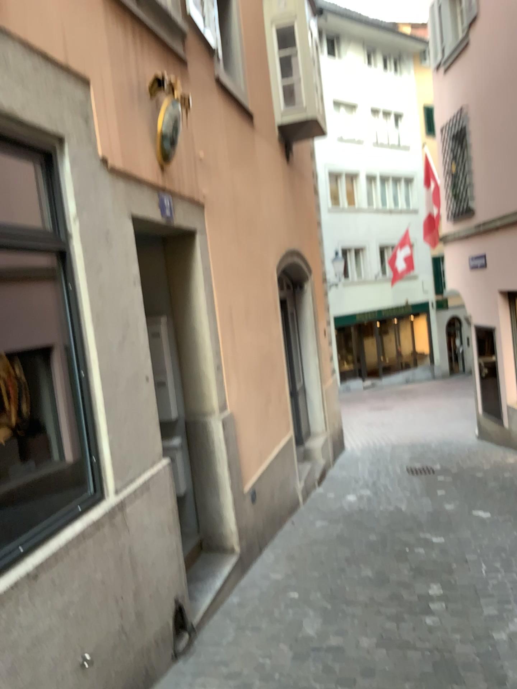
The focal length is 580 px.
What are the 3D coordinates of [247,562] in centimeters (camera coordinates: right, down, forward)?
(-9, 173, 456)

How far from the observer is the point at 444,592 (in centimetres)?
376

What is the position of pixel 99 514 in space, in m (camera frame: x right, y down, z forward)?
(-0.71, 0.76, 2.58)

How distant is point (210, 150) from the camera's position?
4.55 m

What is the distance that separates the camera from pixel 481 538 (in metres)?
4.67

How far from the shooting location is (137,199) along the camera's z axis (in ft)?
10.9

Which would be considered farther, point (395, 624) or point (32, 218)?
point (395, 624)

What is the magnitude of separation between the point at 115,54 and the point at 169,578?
9.43ft

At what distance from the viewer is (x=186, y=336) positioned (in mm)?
4352

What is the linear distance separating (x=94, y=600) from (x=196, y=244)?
2540 millimetres

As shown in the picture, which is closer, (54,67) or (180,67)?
(54,67)

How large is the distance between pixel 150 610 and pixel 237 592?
1199 millimetres

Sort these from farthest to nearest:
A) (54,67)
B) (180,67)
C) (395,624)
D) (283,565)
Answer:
(283,565)
(180,67)
(395,624)
(54,67)

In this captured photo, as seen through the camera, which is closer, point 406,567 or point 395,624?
point 395,624

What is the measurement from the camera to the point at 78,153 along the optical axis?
2.71m

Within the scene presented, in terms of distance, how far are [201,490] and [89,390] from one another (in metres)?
1.98

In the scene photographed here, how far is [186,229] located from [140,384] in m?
1.34

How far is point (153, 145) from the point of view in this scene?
3.57 m

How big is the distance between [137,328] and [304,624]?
2.02 meters

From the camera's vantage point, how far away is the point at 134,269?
10.5ft

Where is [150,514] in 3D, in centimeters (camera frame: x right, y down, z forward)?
(-58, 91, 307)

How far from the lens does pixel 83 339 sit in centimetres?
267

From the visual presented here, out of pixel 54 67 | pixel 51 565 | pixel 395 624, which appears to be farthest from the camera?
pixel 395 624
